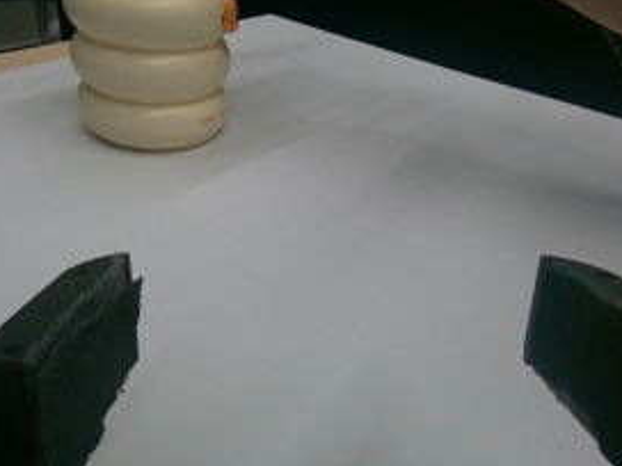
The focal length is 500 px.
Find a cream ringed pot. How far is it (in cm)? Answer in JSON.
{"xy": [147, 49], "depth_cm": 28.8}
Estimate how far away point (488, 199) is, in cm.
34.1
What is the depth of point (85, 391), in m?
0.076
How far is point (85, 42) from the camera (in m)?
0.296
